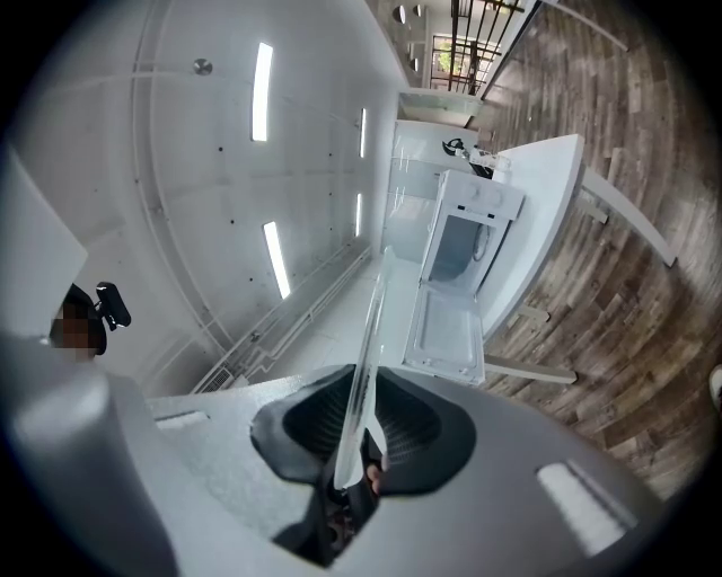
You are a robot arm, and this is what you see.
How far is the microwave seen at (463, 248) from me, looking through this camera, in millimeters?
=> 680 mm
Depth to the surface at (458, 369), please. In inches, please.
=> 15.2 in
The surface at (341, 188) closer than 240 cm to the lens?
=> no
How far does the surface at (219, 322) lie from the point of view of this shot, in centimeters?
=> 188.7 cm
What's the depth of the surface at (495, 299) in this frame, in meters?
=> 0.434 m
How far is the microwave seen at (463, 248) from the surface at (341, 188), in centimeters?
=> 465.6 cm
